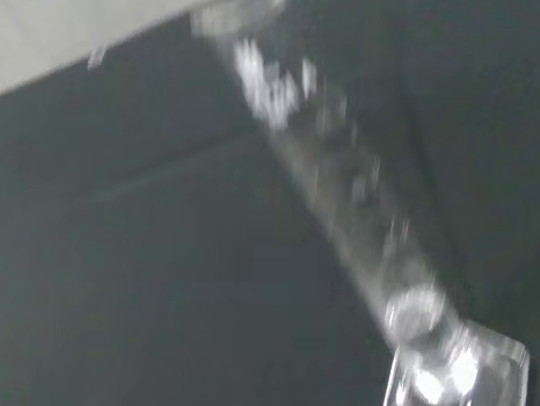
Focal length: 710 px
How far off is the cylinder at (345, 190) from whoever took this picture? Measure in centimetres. 21.9 cm
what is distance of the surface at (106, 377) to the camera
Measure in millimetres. 404 mm
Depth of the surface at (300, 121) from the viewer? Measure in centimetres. 20.3 cm
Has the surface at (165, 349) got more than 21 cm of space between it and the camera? yep
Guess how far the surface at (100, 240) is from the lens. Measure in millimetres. 521 mm
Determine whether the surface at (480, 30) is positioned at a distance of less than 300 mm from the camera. nope
